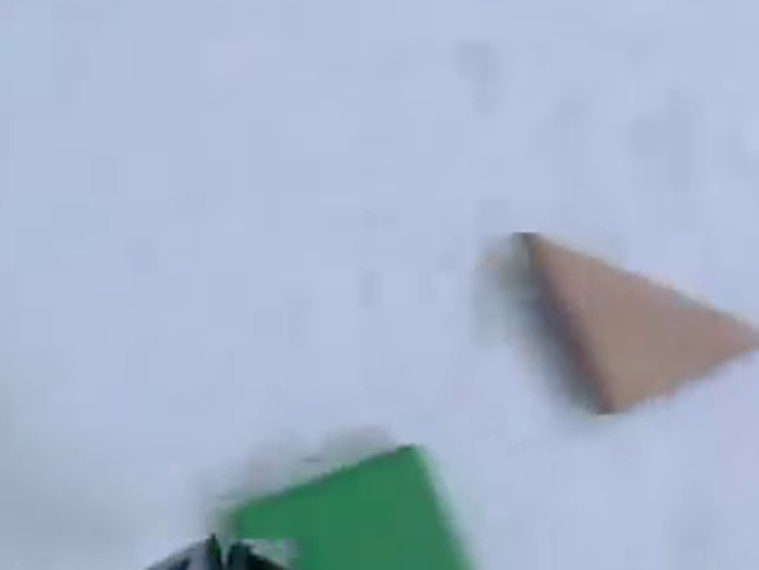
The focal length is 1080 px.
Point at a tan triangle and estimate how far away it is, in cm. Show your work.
Pixel: (642, 338)
Opposite edges: (603, 411), (654, 284)
Size in the image = √((654 − 603)² + (411 − 284)²) = 137 px
True size ≈ 2.4 cm
Distance from the camera = focal length × true size ÷ size in the image = 1080 × 2.4 ÷ 137 = 18.9 cm
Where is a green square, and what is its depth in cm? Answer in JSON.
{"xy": [365, 528], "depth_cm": 18.1}
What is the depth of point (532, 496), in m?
0.190
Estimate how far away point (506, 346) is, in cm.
19.2
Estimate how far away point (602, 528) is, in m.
0.189
